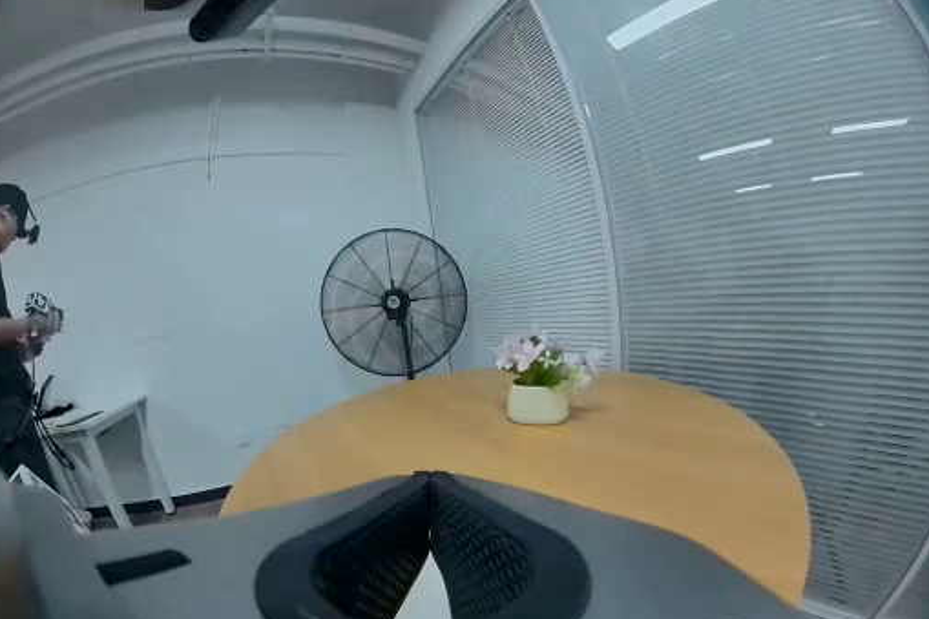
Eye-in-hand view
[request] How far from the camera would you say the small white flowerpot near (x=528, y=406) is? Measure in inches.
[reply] About 20.0 inches.
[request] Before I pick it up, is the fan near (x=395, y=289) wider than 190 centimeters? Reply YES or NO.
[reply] NO.
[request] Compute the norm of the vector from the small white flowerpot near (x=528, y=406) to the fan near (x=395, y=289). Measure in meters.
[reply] About 1.059 meters.
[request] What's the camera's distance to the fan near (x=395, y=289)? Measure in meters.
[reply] About 1.423 meters.
